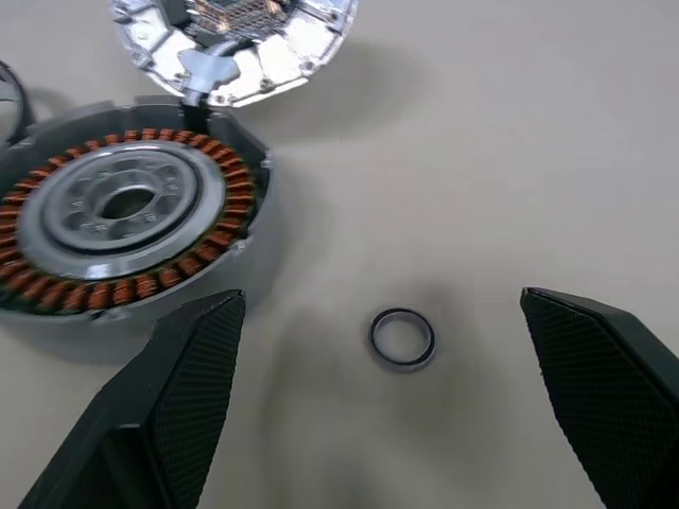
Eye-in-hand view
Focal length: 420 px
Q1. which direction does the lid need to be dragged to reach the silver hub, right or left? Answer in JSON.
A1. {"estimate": "left"}

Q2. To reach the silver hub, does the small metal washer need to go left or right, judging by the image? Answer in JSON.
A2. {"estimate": "left"}

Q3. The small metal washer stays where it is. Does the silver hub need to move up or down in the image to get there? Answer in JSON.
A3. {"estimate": "down"}

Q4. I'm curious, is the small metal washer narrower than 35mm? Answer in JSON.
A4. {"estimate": true}

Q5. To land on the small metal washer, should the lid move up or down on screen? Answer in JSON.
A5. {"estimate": "down"}

